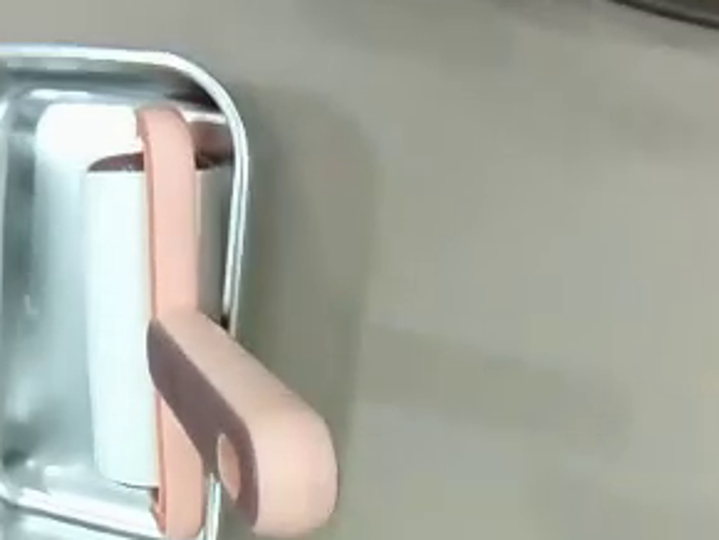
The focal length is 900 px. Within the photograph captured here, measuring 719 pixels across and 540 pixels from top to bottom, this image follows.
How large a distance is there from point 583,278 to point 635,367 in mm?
34

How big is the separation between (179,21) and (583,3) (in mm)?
133

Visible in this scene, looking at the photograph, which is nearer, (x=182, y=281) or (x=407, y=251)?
(x=182, y=281)

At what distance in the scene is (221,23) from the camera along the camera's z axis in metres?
0.29

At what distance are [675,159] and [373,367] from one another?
12.0 cm

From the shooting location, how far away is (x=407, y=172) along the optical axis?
28.9 centimetres

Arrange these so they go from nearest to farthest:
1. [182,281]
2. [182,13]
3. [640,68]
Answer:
[182,281] → [640,68] → [182,13]

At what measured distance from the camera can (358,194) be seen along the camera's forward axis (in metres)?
0.29

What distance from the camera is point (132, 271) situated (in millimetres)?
259

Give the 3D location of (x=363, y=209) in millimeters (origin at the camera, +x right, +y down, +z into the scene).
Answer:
(1, -20, 294)

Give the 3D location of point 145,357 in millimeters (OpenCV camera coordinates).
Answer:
(-63, 25, 261)

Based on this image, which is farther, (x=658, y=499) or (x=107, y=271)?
(x=658, y=499)

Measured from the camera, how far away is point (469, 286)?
0.29 m

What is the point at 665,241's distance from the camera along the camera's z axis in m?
0.28

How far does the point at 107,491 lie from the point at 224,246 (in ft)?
0.40

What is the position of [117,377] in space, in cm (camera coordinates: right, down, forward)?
(-7.3, 3.2, 26.5)

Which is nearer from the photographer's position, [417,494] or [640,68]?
[640,68]

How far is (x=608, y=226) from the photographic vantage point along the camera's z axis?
279 millimetres

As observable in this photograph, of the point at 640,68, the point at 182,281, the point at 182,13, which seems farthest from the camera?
the point at 182,13

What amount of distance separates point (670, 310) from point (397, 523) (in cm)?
11.9

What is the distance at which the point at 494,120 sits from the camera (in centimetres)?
28.2

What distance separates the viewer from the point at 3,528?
312 mm
